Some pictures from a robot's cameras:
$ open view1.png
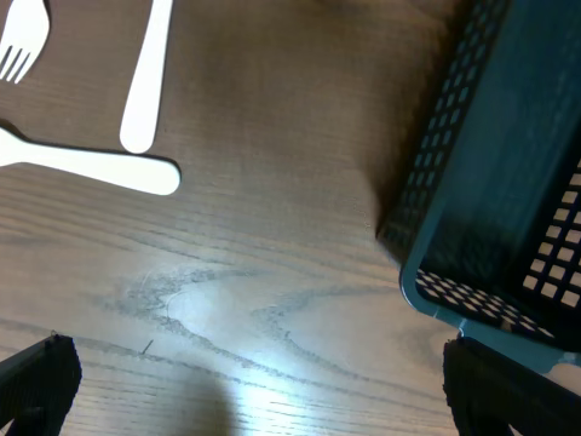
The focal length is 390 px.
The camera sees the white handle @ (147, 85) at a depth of 251 millimeters.
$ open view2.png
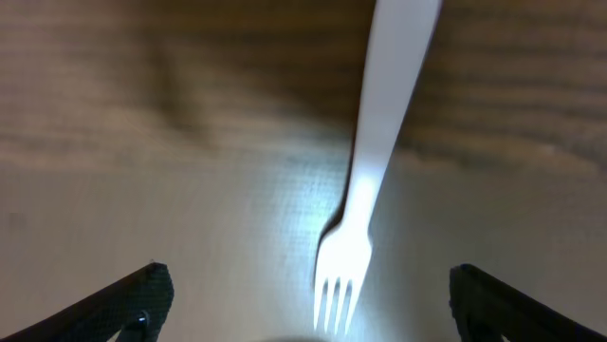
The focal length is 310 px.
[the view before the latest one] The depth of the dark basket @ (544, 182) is 295 millimeters.
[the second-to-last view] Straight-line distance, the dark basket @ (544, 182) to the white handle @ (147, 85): 284 millimeters.
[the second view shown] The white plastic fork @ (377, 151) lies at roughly 136 millimeters from the camera.
